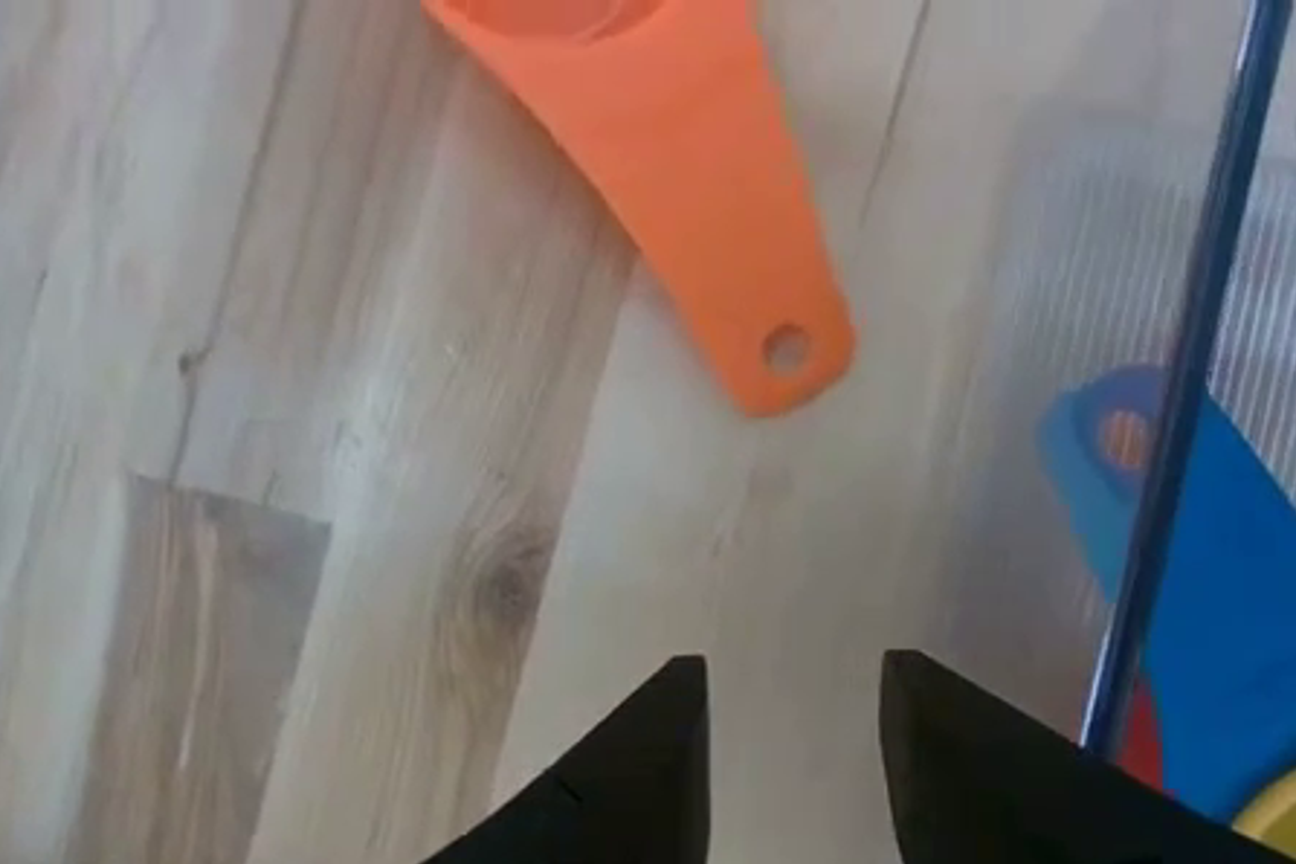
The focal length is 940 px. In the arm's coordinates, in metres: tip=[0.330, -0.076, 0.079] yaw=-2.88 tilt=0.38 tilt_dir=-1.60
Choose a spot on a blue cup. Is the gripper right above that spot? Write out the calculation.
Blue cup: pixel (1222, 581)
Going straight down, the gripper lands at: (711, 632)
Gap right in the image: about 0.072 m
Gap up in the image: about 0.012 m
Image right, in the arm's axes = (cos(yaw), sin(yaw)) = (cos(-2.88), sin(-2.88)) = (-0.966, -0.259)
Image up, in the arm's axes = (-sin(yaw), cos(yaw)) = (0.259, -0.966)
Move = gap right * image right + gap up * image up = 0.072 * (-0.966, -0.259) + 0.012 * (0.259, -0.966) = (-0.066, -0.030) m
New position = tip + move = (0.330, -0.076) + (-0.066, -0.030) = (0.264, -0.106) m
Distance to move = sqrt((-0.066)^2 + (-0.030)^2) = 0.072 m
Lined up (within 0.02 m)? 0.072 >= 0.02, so no
